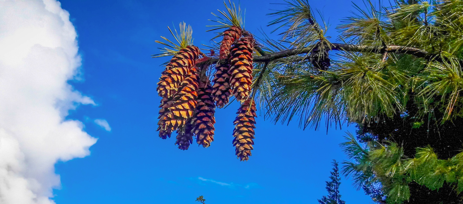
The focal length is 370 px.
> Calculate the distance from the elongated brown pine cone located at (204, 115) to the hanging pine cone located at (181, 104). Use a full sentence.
The segment joining the elongated brown pine cone located at (204, 115) and the hanging pine cone located at (181, 104) has a length of 0.077 m.
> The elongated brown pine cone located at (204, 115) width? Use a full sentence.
The breadth of the elongated brown pine cone located at (204, 115) is about 0.037 m.
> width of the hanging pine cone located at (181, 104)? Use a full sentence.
The true width of the hanging pine cone located at (181, 104) is 0.049 m.
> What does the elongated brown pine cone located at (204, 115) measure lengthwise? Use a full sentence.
Lengthwise, the elongated brown pine cone located at (204, 115) comes in at around 0.148 m.
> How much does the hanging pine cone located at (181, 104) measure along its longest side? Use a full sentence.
Judging from the image, the hanging pine cone located at (181, 104) is about 0.147 m long.
